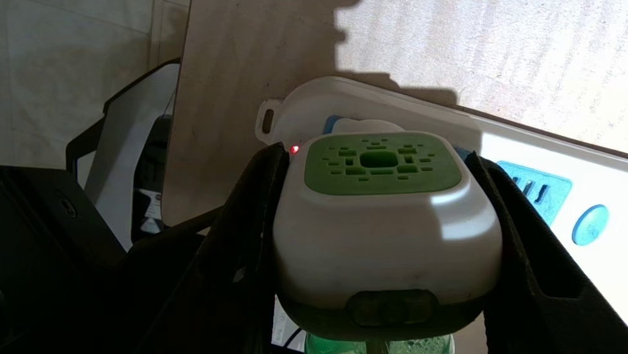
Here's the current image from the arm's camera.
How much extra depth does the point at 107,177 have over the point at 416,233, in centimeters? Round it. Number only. 77
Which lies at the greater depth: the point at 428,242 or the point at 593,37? point at 593,37
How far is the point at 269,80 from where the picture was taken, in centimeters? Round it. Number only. 17
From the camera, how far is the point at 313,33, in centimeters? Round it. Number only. 17
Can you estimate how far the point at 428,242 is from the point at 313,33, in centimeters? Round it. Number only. 12
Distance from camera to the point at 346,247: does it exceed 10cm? Nope
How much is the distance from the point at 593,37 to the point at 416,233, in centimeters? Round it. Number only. 14
